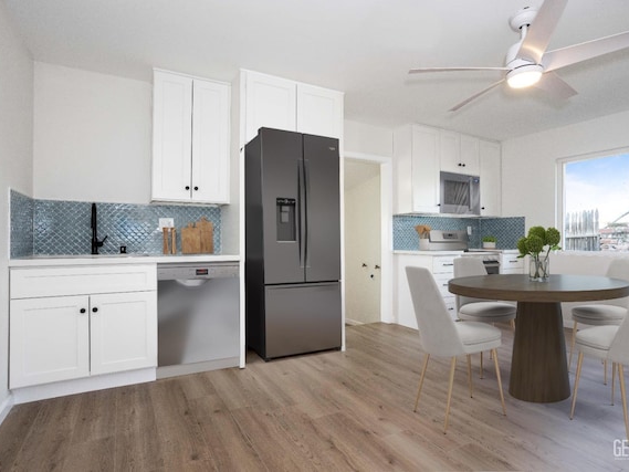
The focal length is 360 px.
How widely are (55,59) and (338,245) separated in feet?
9.29

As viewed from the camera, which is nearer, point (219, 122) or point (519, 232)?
point (219, 122)

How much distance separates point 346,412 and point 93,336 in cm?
176

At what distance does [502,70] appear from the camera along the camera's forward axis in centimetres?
223

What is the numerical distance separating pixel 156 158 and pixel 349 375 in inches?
94.1

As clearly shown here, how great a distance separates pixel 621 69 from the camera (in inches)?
126

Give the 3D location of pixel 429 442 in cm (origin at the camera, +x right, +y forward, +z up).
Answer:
(59, 188, -106)

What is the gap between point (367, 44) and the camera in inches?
109

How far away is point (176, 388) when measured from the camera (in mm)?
2547

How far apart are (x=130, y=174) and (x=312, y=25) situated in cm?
203

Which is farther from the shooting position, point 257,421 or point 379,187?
point 379,187

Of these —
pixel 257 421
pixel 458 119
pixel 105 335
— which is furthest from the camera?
pixel 458 119

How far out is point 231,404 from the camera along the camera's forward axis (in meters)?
2.31

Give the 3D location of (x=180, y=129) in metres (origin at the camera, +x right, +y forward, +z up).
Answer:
(-1.18, 3.15, 0.93)

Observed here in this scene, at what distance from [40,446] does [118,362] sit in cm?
72

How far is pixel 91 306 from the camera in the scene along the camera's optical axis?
243cm

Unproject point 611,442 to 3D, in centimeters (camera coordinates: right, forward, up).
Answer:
(151, 190, -105)

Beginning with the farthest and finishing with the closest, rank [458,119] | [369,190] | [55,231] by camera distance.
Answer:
1. [369,190]
2. [458,119]
3. [55,231]

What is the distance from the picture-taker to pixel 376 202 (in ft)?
16.7

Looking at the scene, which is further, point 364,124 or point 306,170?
point 364,124

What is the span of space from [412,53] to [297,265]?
1.95m

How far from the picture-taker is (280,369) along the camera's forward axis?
2.91 m

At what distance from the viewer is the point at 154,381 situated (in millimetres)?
2671
